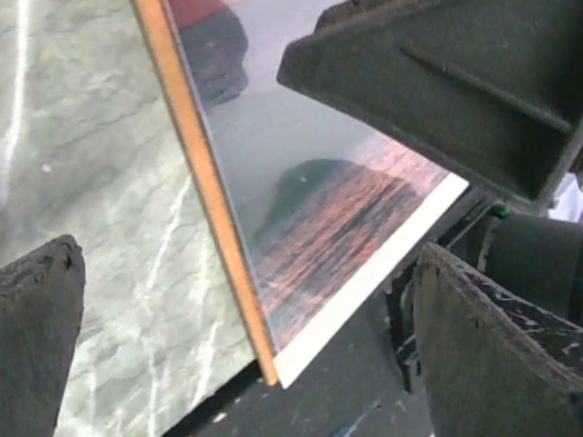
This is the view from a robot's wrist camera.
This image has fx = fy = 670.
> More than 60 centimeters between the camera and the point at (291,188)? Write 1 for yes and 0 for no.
0
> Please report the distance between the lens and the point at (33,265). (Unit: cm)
12.1 centimeters
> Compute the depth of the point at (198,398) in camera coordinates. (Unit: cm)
25.2 centimeters
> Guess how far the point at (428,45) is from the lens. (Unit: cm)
17.2 centimeters
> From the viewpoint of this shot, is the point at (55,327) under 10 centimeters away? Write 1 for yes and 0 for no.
0
